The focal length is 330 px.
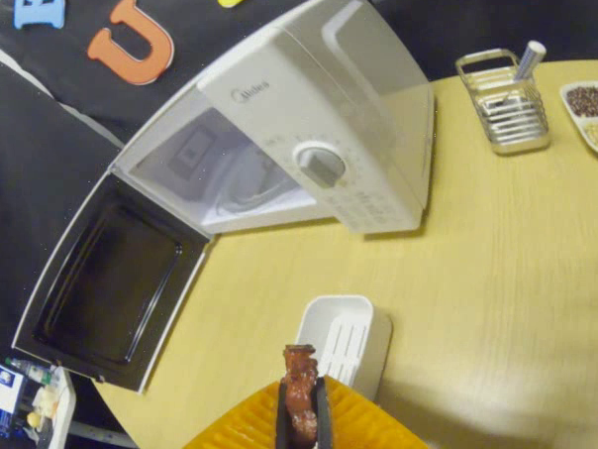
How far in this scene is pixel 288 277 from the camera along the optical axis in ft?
1.32

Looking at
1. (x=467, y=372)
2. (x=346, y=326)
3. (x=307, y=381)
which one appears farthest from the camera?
(x=346, y=326)

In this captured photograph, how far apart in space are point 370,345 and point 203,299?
347mm

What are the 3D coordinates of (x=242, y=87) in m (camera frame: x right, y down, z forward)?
(-0.039, -0.111, 0.202)

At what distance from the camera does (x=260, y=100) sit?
0.21 metres

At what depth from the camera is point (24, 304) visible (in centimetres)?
83.6

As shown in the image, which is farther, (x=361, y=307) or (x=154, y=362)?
(x=154, y=362)

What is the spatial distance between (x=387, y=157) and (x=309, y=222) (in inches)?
8.34

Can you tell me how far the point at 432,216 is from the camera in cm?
33.0

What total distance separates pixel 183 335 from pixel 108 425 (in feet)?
3.17

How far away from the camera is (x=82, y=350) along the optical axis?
377 mm

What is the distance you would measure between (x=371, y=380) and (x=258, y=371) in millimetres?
163

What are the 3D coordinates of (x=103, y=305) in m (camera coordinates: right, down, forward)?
(-0.315, 0.140, 0.420)

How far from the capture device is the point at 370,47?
10.51 inches

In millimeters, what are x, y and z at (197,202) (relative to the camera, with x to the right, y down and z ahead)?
(-177, -46, 531)

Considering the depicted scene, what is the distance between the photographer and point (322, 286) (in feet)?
1.17

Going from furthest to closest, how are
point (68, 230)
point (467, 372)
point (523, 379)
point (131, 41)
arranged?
point (131, 41) → point (68, 230) → point (467, 372) → point (523, 379)

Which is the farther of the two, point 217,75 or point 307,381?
point 217,75

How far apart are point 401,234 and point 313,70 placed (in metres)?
0.22

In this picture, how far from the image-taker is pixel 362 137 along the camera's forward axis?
0.23 metres

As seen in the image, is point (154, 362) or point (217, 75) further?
point (154, 362)

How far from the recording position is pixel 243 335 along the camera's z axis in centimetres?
38.6

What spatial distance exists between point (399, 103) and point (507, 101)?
0.17 meters
